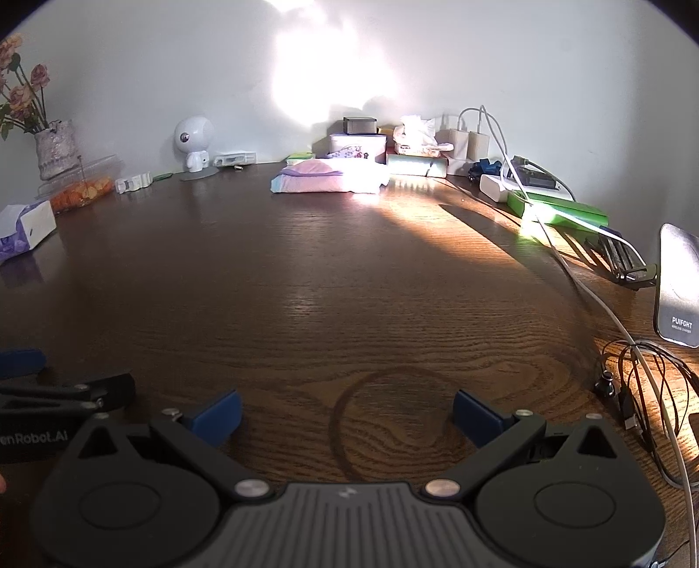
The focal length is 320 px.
I want to know how far point x=484, y=464 is from point x=327, y=447. (Unit: centimeters) Return JSON.
=> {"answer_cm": 8.8}
Is point x=412, y=282 farther from the camera than point x=313, y=178, or is it the other way around? Return JSON.
=> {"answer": "point x=313, y=178"}
What is the direct line distance between point x=316, y=156 and point x=313, y=178, in centimeters? Return JSON.
=> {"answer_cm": 24.3}
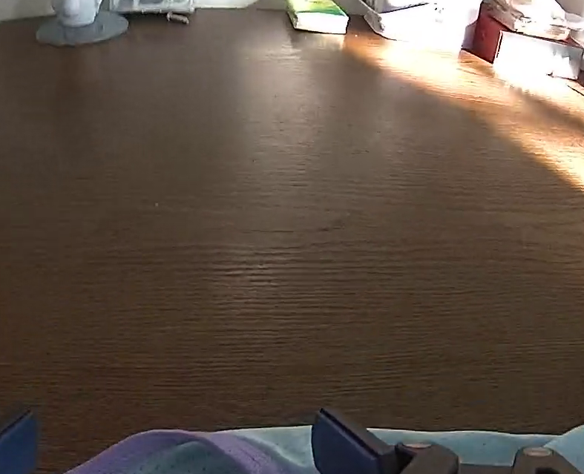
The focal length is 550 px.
I want to know how far point x=276, y=472 is from point x=440, y=317. (Unit: centimeters) Return JSON.
=> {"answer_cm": 10.9}
Is point x=263, y=94 farther from the camera than point x=440, y=317, or is it the other way around? Return JSON.
=> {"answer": "point x=263, y=94"}
What is the direct line distance between point x=263, y=94 and point x=552, y=278, in centimeters? Return JSON.
=> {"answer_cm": 22.1}
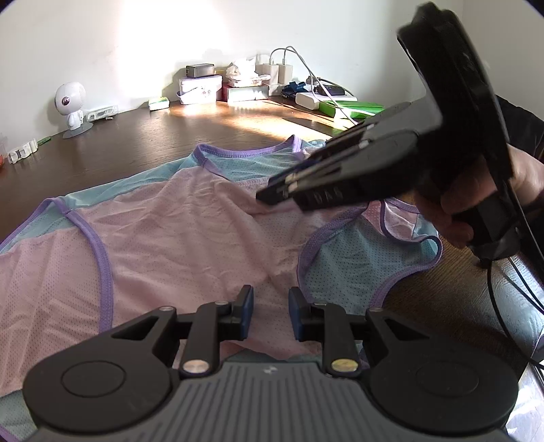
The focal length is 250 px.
I want to know how far point x=355, y=270 is from point x=223, y=193. (Unit: centimeters) Return JSON.
=> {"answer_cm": 14.1}
Is point x=220, y=114 farther from the camera than point x=355, y=270, or is it the other way around? Return JSON.
=> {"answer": "point x=220, y=114"}
What is the direct line distance between point x=168, y=425 and point x=58, y=268, in centimeters? Return JSON.
=> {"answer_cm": 21.0}
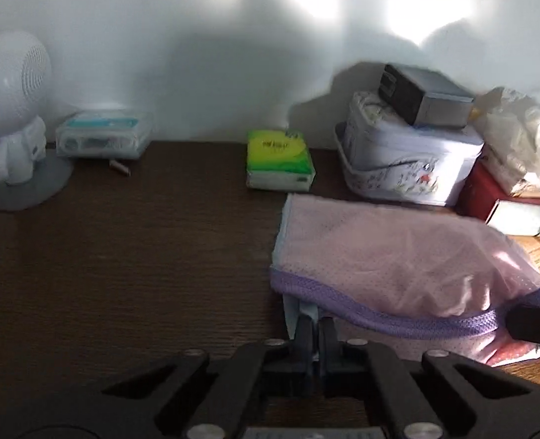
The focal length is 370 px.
I want to know how far point x=69, y=218 is from point x=221, y=135. (Unit: centimeters) Return JSON.
=> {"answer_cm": 14.2}
Is point x=21, y=299 farther from the camera than point x=387, y=122, or is it the other way around? Return JSON.
=> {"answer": "point x=387, y=122"}
What is the direct line distance between point x=209, y=231 and point x=329, y=389, in centimeters? Return JSON.
=> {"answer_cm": 14.4}
